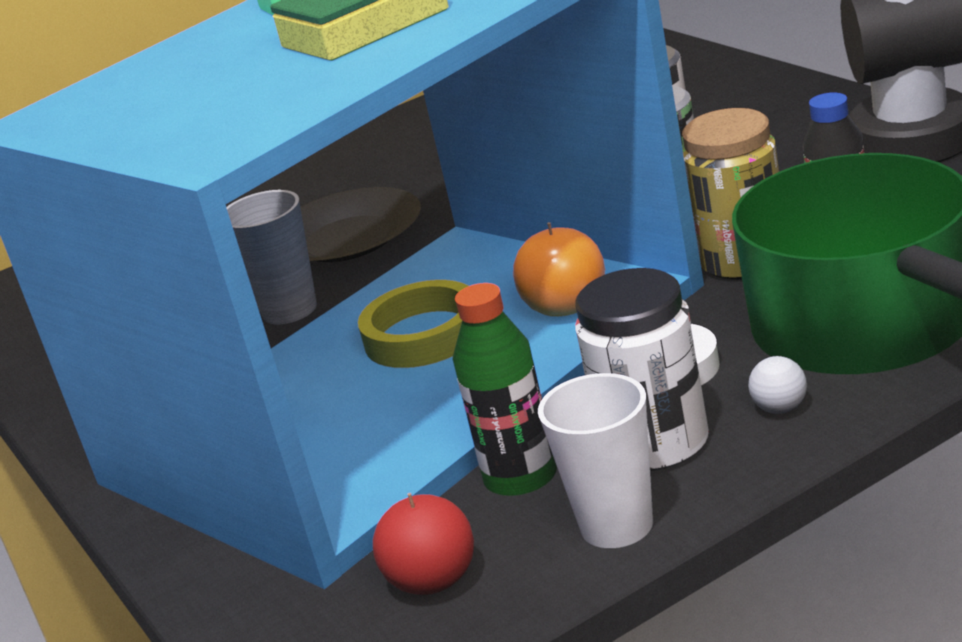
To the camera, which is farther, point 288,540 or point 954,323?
point 954,323

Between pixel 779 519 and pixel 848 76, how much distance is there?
274.3 cm

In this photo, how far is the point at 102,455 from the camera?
118.7 cm

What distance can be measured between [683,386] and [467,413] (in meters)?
0.146

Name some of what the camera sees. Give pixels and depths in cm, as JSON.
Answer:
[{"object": "bottle", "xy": [500, 395], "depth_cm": 105.4}]

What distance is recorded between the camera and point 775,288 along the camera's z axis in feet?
3.716

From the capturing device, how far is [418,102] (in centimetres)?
179.9

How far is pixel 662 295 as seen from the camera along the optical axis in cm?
104.1

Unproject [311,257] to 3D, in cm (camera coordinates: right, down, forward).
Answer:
(-15.6, -5.9, 146.9)

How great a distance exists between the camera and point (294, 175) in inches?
66.38

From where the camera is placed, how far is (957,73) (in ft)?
11.469

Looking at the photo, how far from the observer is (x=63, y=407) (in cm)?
134.1

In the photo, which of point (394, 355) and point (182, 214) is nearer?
point (182, 214)

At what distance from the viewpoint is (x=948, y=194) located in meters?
1.184

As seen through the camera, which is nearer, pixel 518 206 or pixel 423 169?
pixel 518 206

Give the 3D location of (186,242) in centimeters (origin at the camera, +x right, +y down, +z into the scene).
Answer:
(-17.5, -4.7, 94.4)

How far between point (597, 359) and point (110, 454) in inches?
14.96

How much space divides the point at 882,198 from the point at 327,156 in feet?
2.232
